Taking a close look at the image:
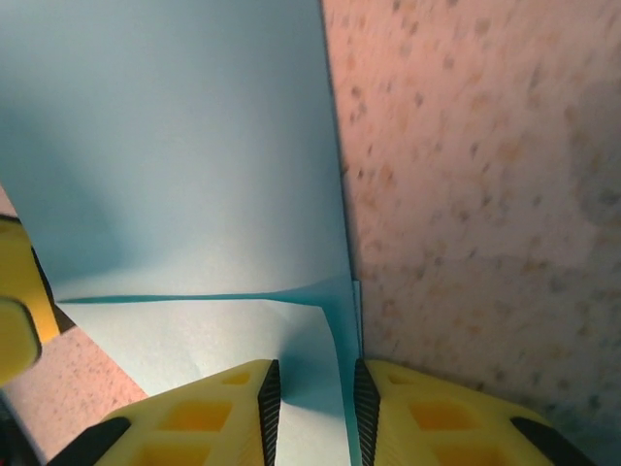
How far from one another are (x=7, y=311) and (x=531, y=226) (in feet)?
0.343

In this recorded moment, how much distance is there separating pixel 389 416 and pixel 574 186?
0.158 ft

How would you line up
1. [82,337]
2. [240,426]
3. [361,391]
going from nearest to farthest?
[240,426] < [361,391] < [82,337]

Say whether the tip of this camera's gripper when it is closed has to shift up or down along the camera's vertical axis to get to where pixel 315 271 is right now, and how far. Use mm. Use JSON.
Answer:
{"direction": "up", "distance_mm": 26}

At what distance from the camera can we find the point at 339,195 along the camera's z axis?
89mm

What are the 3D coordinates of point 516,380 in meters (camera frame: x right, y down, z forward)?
(0.039, 0.027, 0.072)

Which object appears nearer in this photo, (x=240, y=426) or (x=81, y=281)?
(x=240, y=426)

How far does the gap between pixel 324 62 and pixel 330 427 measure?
92 mm

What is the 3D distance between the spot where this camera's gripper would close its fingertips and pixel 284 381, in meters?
0.017

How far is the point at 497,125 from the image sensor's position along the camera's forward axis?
0.067 m

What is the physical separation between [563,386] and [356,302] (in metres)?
0.044

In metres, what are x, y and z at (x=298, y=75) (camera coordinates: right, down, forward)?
(-0.003, -0.037, 0.087)

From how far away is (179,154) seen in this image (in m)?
0.101

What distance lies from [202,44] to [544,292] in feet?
0.303

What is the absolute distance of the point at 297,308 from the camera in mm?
99

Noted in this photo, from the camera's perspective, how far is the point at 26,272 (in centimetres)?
11.7

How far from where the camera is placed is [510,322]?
7.1cm

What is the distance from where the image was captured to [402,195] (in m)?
0.080

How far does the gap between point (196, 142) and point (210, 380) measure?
5.9 centimetres

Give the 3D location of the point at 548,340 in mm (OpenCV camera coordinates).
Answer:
(42, 18, 67)

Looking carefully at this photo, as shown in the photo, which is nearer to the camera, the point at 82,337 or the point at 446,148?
the point at 446,148

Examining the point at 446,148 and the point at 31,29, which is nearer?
the point at 446,148

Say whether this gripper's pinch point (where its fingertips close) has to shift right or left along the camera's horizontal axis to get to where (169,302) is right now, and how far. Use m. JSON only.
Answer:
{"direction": "left", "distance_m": 0.044}

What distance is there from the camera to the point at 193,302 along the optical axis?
11.1cm

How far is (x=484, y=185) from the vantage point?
0.229ft

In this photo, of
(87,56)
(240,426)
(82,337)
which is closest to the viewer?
(240,426)

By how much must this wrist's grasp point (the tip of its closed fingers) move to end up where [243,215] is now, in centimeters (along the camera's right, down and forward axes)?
(-1.9, -4.0, 0.6)
